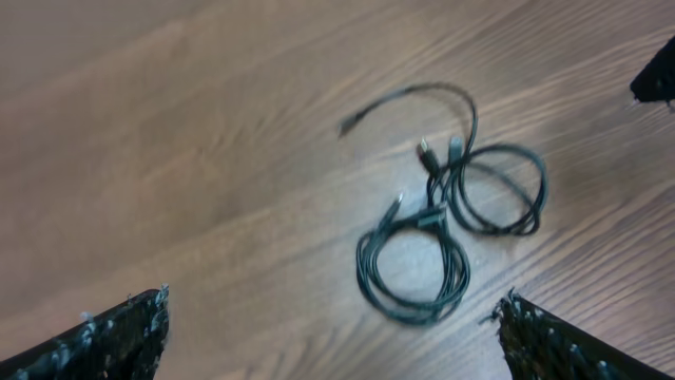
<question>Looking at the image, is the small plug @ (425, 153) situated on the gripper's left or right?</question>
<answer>right</answer>
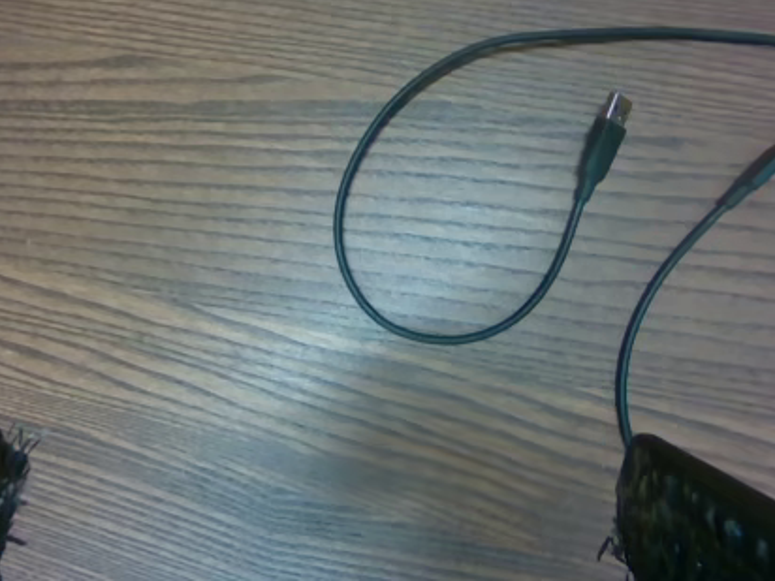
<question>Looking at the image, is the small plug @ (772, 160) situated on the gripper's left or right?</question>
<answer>right</answer>
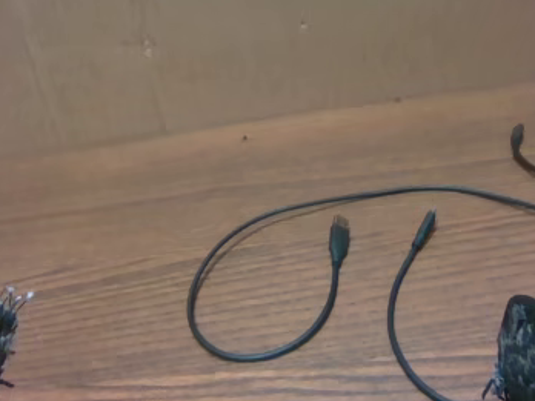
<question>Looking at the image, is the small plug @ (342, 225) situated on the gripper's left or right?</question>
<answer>right</answer>
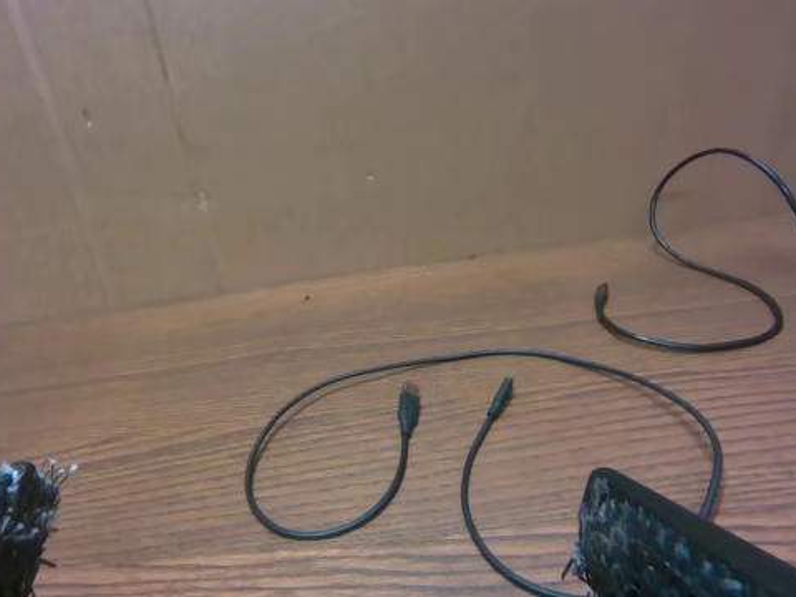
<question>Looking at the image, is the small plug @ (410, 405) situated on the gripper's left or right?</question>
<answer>right</answer>
